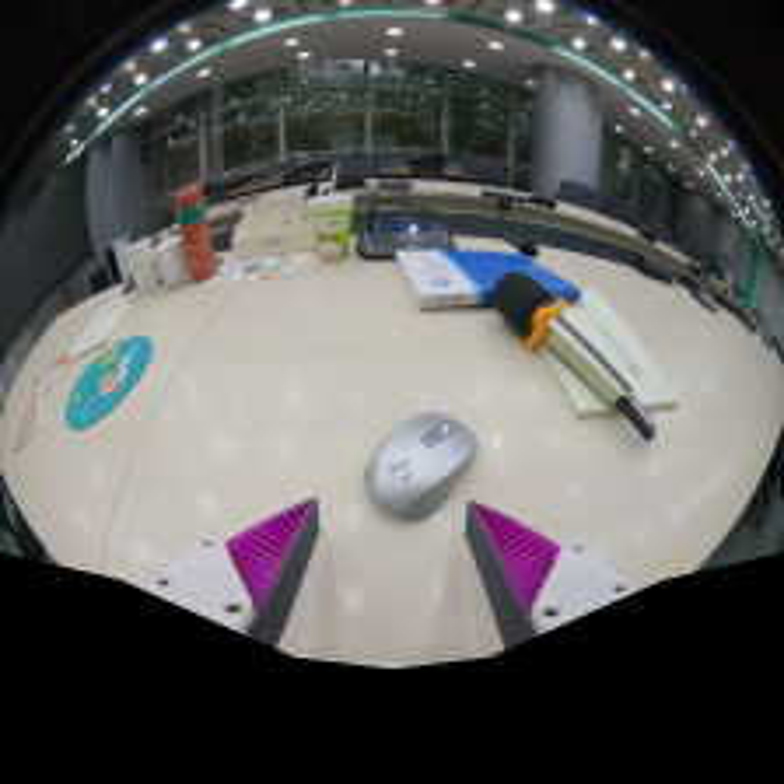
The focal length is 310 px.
> Suppose you list the objects from nearest to farthest relative to the camera. Is the blue-and-white book listed later than the grey mouse?
Yes
> If both were the same real size, which would look bigger in the photo: the tall red bottle located at (x=190, y=208) or the grey mouse?
The grey mouse
> With left and right reversed by mistake, which of the grey mouse or the tall red bottle located at (x=190, y=208) would be picked as 'the one on the right'?
The tall red bottle
> Suppose I rotate this shot 90° clockwise to make it portrait. Will the tall red bottle located at (x=190, y=208) sit lower or higher in the frame than the grey mouse?
Higher
